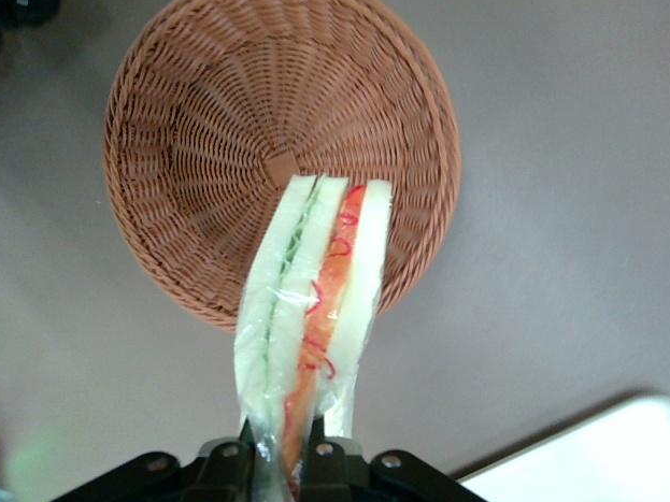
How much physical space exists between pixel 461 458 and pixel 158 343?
1.151 ft

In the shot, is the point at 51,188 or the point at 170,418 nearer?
the point at 51,188

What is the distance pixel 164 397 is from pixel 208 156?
0.912 feet

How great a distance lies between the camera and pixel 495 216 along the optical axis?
14.92 inches

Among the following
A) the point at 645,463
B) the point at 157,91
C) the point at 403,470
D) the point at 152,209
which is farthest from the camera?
the point at 645,463

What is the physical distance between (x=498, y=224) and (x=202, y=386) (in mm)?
353

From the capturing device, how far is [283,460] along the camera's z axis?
0.429ft

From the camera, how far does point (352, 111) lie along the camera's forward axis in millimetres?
355

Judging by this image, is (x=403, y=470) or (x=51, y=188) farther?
(x=51, y=188)

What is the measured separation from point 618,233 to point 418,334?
202 mm

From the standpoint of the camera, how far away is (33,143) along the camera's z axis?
0.418 meters

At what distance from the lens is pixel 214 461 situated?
0.358ft

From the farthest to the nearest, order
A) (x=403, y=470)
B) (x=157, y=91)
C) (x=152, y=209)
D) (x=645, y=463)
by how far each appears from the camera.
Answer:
1. (x=645, y=463)
2. (x=152, y=209)
3. (x=157, y=91)
4. (x=403, y=470)

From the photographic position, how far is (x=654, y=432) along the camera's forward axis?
40.5 cm

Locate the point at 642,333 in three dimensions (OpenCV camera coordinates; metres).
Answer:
(0.289, 0.078, 0.386)

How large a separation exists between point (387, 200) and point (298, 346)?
81 millimetres

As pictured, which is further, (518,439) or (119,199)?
(518,439)

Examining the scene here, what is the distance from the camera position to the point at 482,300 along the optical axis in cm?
39.8

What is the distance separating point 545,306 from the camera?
0.392 m

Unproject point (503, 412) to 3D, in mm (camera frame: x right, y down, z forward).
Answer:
(173, 165, 421)

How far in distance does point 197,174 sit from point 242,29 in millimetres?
130

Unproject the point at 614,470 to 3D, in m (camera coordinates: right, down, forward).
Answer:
(0.285, 0.224, 0.418)

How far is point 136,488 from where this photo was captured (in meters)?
0.098
